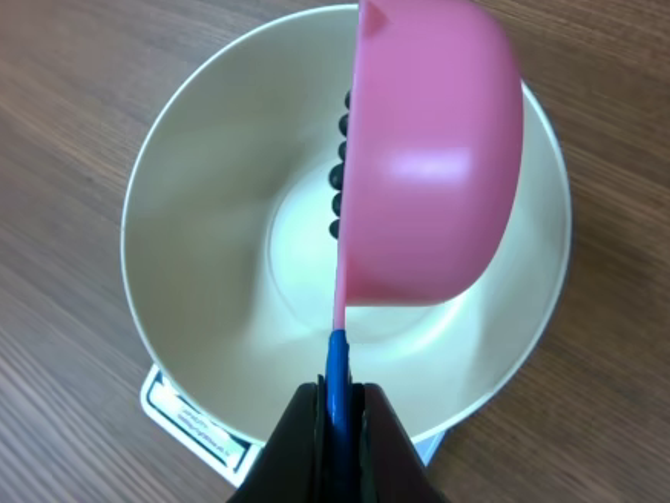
### would 3 centimetres of forward travel leave the gripper short of the pink plastic scoop @ (431,166)
(Y/N)
N

### is the round plain white bowl @ (193,210) more right than the gripper fingers
(Y/N)
N

### how far in front of the tool tip is the round plain white bowl @ (193,210), along the approach
A rough figure will do. Write numbers in words.
Fourteen centimetres

### Gripper pointing at the pink plastic scoop @ (431,166) with under 2 centimetres of offset from its axis? (Y/N)
N

